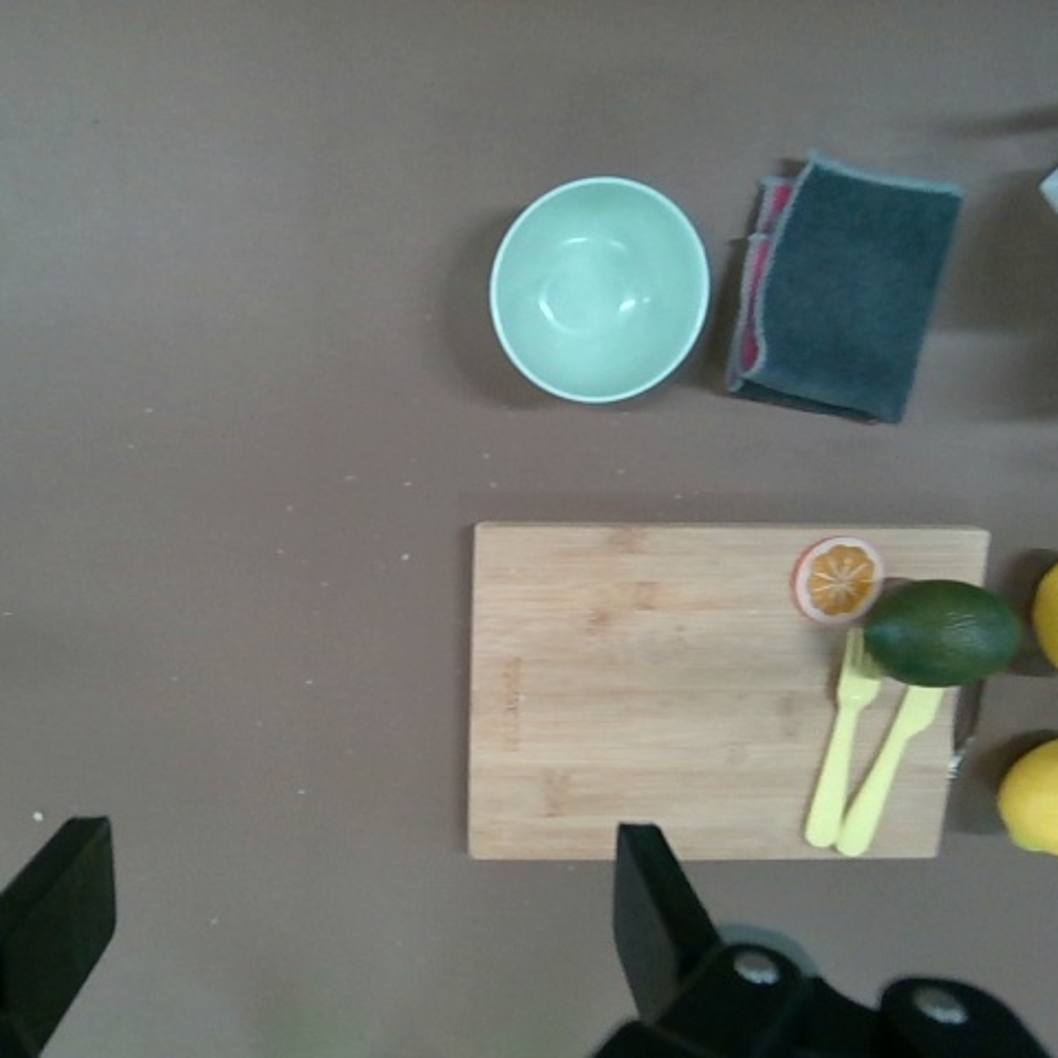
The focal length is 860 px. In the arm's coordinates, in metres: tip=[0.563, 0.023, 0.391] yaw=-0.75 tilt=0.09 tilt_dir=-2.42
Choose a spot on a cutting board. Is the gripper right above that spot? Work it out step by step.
Cutting board: at (655, 677)
Spot straight below the gripper: (410, 503)
Offset right in the image ≈ 0.159 m
Offset up in the image ≈ -0.116 m
Image right, in the arm's axes = (cos(yaw), sin(yaw)) = (cos(-0.75), sin(-0.75)) = (0.732, -0.682)
Image up, in the arm's axes = (-sin(yaw), cos(yaw)) = (0.682, 0.732)
Move = offset right × image right + offset up × image up = 0.159 × (0.732, -0.682) + (-0.116) × (0.682, 0.732) = (0.037, -0.193) m
Goal = tip + move = (0.563, 0.023) + (0.037, -0.193) = (0.600, -0.170) m
Length of the move = √(0.037² + (-0.193)²) = 0.197 m
Lined up (within 0.02 m)? 0.197 ≥ 0.02, so no
